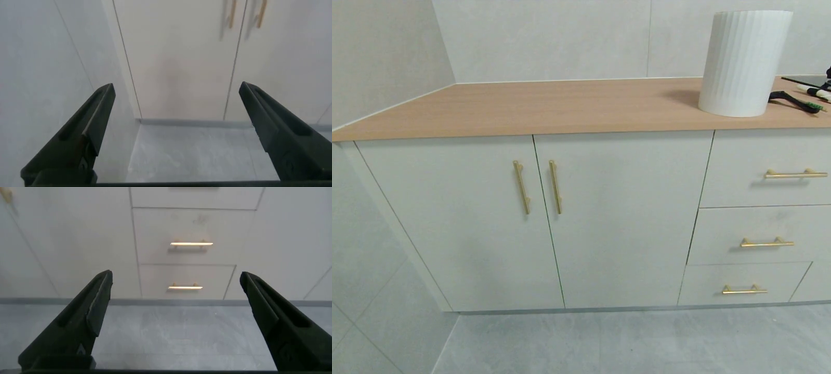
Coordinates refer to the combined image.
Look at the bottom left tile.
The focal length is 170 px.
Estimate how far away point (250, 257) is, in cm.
72.6
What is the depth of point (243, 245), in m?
0.68
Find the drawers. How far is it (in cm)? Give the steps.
Position in the image: (155, 236)
Endpoints: (135, 236), (245, 236)
Span in pixels = 245 - 135 = 110 px
Physical span ~ 42.6 cm
Depth = focal length * physical span / span in pixels = 170 * 42.6 / 110 = 65.8 cm
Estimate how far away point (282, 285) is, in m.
0.85
